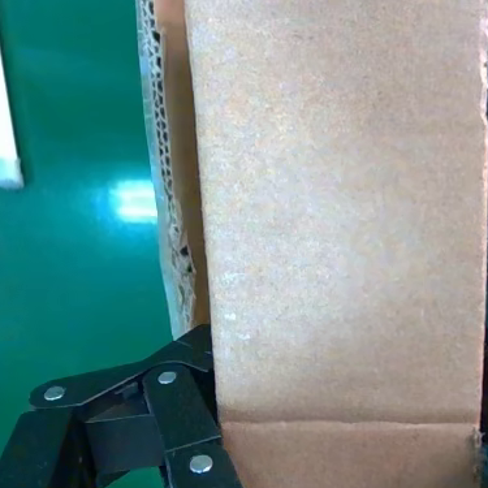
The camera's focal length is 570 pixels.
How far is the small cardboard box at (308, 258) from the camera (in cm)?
11.4
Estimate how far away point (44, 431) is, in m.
0.11
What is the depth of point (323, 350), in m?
0.12
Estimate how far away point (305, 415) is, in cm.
12.1
